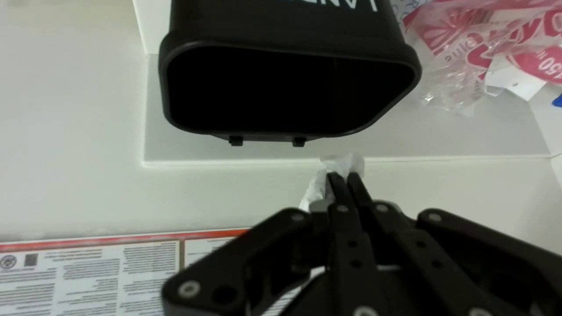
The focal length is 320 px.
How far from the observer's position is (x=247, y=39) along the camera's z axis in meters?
0.19

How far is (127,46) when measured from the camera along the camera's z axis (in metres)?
0.40

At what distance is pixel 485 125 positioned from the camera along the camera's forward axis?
509 mm

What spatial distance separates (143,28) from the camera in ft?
1.18

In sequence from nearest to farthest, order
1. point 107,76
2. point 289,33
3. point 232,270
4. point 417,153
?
point 232,270 < point 289,33 < point 107,76 < point 417,153

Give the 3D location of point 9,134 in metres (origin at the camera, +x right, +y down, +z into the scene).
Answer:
(-0.295, -0.027, 0.348)

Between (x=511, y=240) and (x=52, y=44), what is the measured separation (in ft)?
1.52

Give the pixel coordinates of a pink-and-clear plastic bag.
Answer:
(474, 48)

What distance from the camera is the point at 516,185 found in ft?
1.63

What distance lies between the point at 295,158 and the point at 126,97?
0.715ft

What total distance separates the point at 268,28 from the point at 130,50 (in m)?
0.27

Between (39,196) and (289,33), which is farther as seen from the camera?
(39,196)

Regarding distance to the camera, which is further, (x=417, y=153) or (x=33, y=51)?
(x=417, y=153)

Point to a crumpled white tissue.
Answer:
(346, 163)

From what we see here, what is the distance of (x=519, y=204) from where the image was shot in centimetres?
48.8

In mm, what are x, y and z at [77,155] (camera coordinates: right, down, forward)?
(-228, -4, 358)

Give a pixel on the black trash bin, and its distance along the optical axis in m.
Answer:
[281, 26], 0.204 m

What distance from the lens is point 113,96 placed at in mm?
381

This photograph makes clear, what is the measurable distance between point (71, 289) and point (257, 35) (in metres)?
0.32

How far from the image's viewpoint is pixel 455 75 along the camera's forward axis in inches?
13.21
